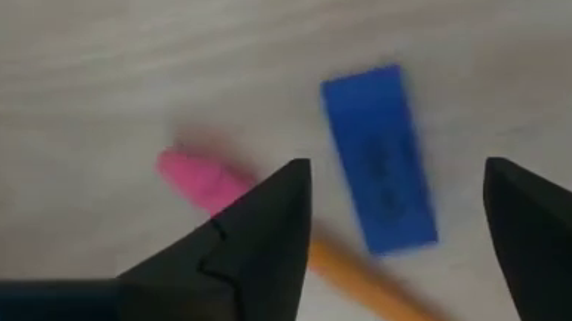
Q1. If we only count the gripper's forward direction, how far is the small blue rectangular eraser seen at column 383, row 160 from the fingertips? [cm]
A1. 1.5 cm or so.

